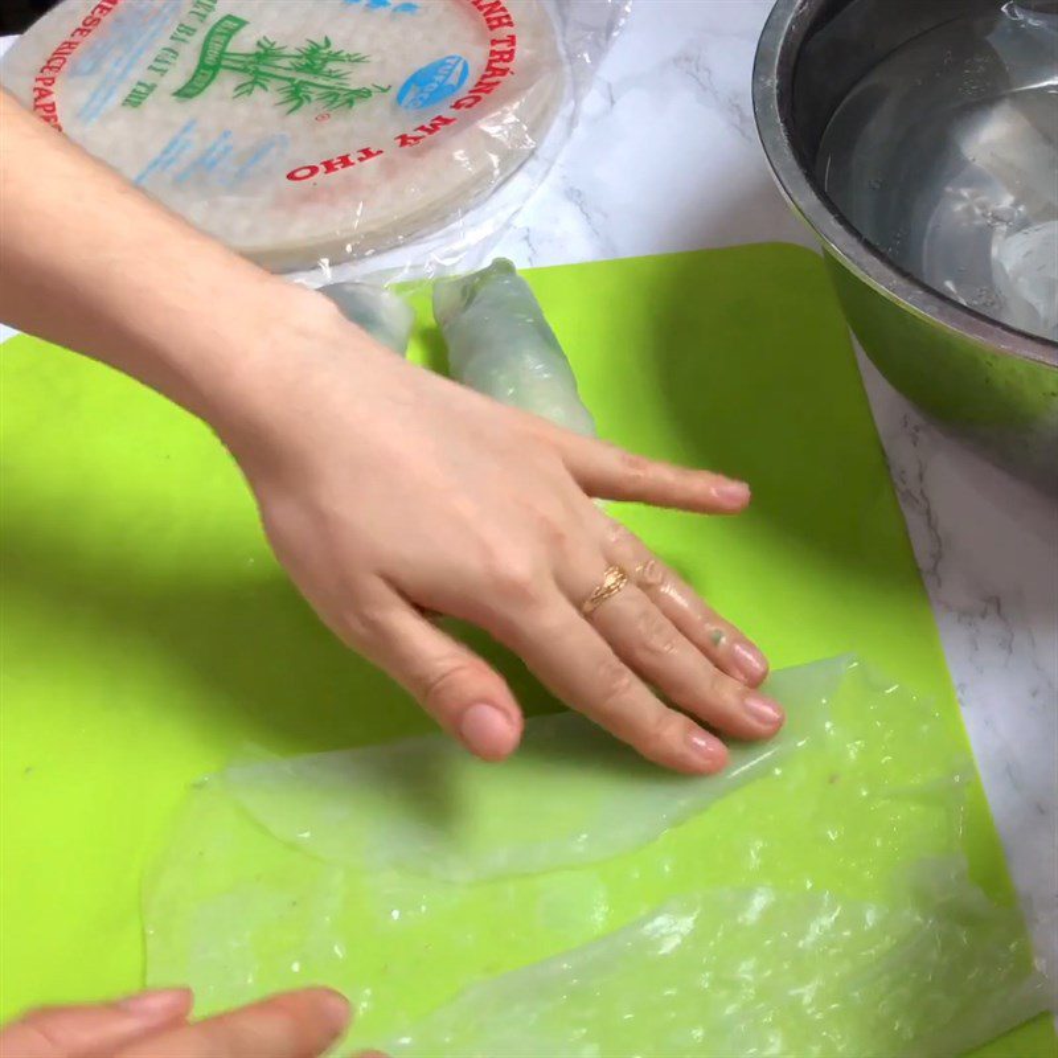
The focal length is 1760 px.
the rolled spring roll near (508, 345) width:
3.7 cm
the rolled spring roll near (508, 345) z-depth:
62.3 cm
camera range to the translucent rice paper near (509, 799):
55.8 cm
Euclidean the translucent rice paper near (509, 799)–the rolled spring roll near (508, 345):
16.4 cm
